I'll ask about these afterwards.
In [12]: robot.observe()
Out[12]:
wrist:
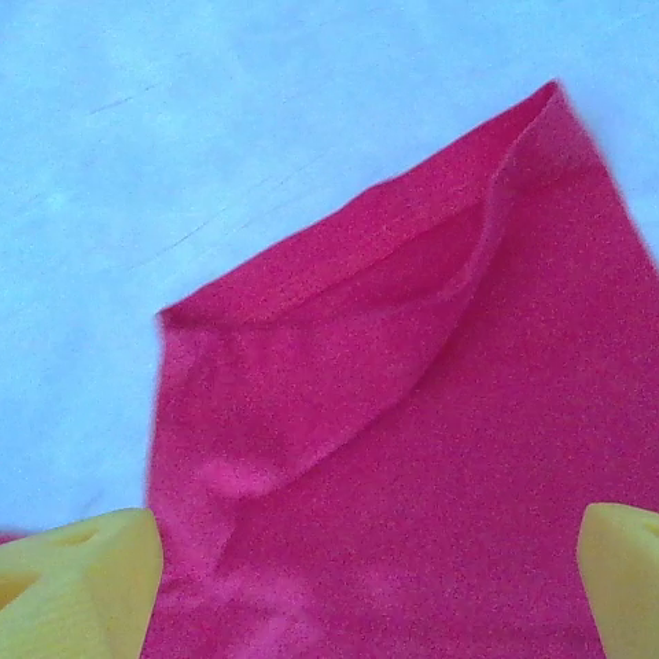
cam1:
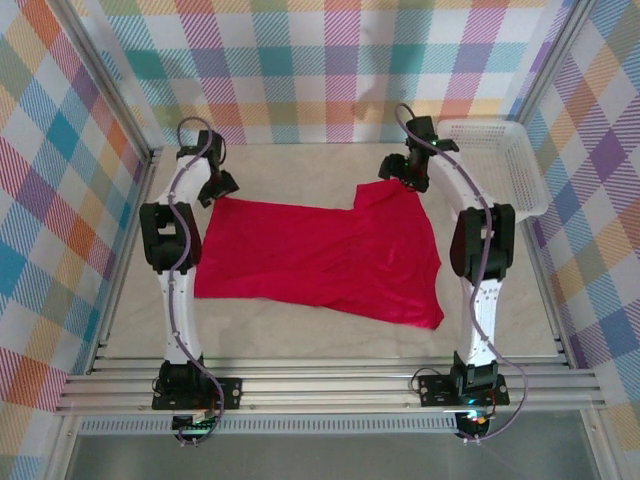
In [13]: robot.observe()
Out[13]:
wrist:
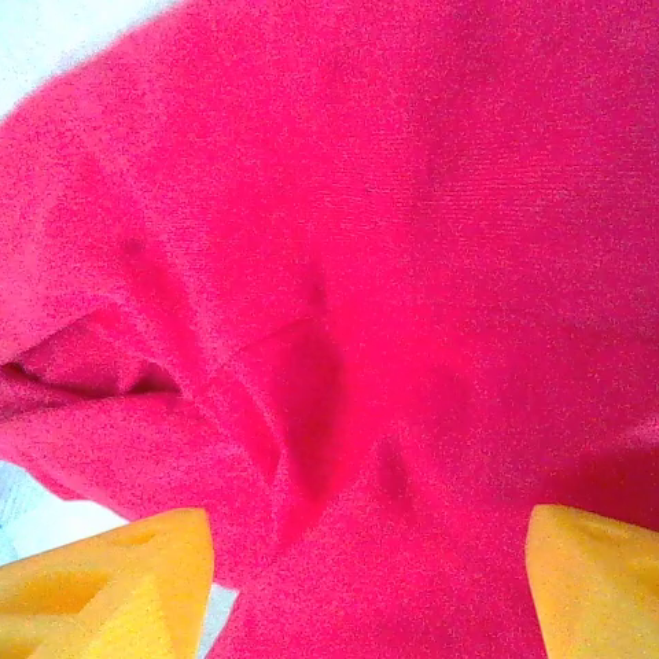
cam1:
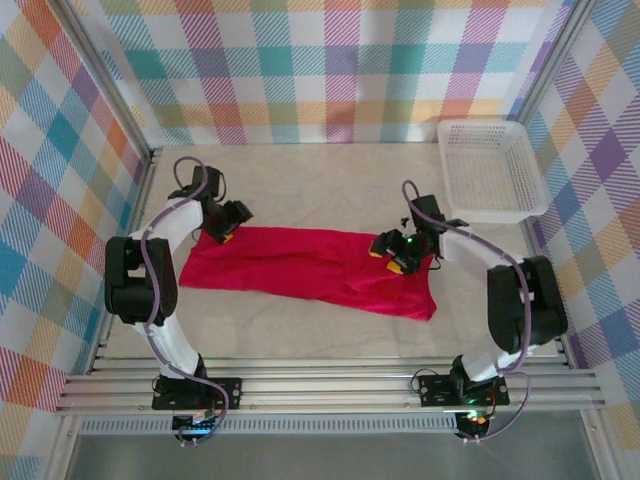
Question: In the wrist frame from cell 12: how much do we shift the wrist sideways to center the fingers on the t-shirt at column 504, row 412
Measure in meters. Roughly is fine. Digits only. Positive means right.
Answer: 0.05

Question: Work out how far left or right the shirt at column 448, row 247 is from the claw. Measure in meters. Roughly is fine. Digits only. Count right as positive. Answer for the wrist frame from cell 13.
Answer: 0.02

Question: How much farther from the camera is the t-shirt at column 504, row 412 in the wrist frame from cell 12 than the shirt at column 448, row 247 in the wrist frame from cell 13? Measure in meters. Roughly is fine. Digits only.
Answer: 0.06

